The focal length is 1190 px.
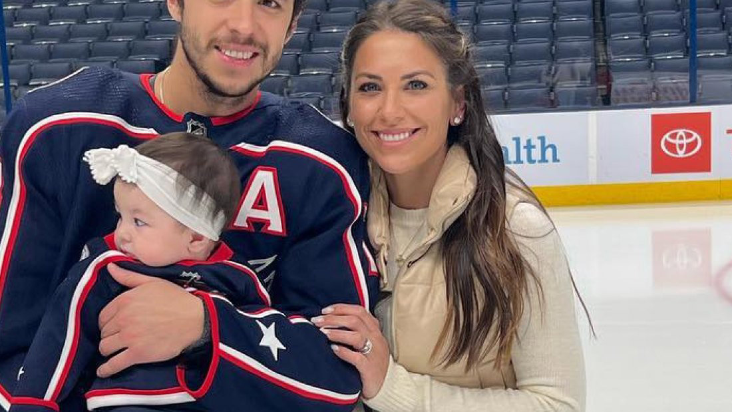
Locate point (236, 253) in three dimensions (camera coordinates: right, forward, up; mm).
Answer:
(-167, 1523, -61)

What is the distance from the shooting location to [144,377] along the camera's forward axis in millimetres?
1388

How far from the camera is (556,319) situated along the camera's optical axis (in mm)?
1549

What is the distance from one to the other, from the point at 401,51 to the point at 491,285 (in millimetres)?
334

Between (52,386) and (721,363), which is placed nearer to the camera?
(52,386)

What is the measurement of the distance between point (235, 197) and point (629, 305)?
463 cm

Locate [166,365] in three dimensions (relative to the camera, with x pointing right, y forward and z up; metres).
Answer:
(-0.24, 1.40, -0.19)

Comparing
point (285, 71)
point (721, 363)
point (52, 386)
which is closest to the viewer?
point (52, 386)

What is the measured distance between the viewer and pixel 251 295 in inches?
56.8

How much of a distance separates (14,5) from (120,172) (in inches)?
338

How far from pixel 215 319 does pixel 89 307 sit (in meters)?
0.16

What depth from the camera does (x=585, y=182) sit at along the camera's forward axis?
29.1 feet

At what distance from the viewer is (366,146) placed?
1.57 m

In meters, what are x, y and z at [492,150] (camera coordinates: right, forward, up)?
(0.17, 1.60, 0.07)

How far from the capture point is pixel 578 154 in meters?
8.85

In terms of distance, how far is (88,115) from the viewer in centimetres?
143

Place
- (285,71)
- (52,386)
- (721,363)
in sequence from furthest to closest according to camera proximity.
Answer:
(285,71) > (721,363) > (52,386)

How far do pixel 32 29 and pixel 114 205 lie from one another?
27.6 feet

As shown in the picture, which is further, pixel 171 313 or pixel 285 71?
pixel 285 71

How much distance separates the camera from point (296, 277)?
1.46 metres

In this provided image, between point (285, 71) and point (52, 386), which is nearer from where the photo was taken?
point (52, 386)

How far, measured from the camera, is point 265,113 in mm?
1542

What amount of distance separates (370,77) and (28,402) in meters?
0.61
